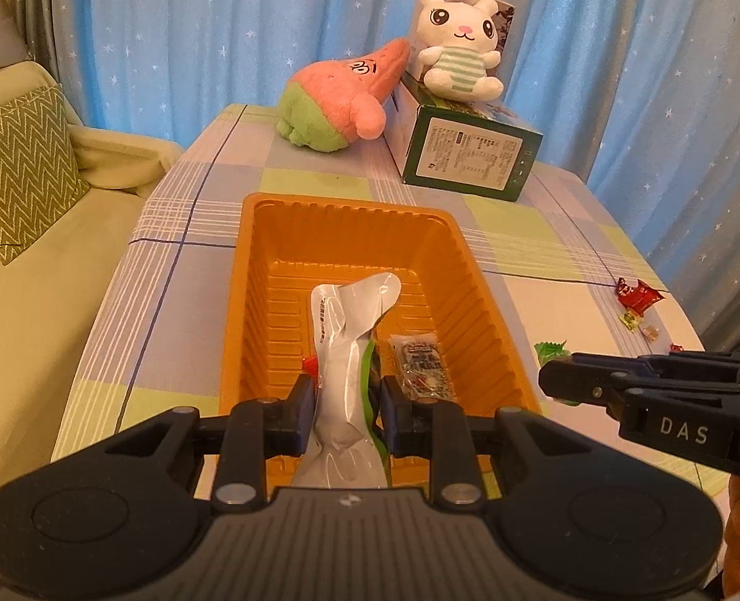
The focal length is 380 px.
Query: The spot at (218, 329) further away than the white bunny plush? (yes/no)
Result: No.
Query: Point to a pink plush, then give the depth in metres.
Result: (343, 103), 0.504 m
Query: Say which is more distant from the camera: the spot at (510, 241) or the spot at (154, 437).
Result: spot at (510, 241)
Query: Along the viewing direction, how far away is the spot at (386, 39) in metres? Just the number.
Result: 0.719
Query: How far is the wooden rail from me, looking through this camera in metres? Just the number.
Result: Not in this picture.
